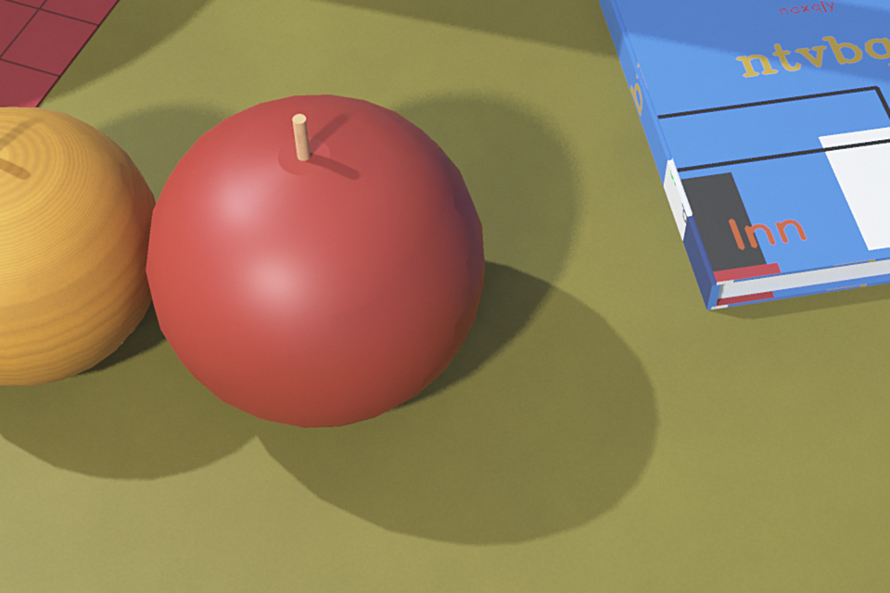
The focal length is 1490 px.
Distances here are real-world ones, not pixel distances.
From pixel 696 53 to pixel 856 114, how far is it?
4.3cm

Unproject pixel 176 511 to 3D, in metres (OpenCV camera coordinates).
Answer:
(-0.056, 0.045, 0.312)

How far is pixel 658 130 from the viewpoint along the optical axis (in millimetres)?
363

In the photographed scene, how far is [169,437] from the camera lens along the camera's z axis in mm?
323

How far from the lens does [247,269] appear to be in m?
0.278

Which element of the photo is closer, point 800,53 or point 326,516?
point 326,516

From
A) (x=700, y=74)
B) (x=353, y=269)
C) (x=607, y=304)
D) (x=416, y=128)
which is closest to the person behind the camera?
(x=353, y=269)

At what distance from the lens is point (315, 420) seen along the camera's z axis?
0.978ft

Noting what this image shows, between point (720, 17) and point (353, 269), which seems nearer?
point (353, 269)

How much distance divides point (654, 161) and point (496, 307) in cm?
6.0

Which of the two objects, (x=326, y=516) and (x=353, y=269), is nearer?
(x=353, y=269)

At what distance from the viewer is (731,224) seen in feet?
1.127

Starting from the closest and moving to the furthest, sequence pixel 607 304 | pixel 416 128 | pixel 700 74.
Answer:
pixel 416 128, pixel 607 304, pixel 700 74

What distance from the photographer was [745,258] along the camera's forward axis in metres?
0.338

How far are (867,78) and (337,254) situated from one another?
164 millimetres

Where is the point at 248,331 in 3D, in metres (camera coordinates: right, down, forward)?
(-0.037, 0.007, 0.280)

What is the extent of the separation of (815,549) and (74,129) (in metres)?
0.176

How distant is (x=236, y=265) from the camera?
27.9 cm

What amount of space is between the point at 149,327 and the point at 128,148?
0.057m

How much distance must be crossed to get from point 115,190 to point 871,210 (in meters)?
0.171

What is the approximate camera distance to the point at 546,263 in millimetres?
350

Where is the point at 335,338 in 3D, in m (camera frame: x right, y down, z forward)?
(-0.021, 0.008, 0.280)

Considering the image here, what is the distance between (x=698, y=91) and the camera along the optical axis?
14.55 inches
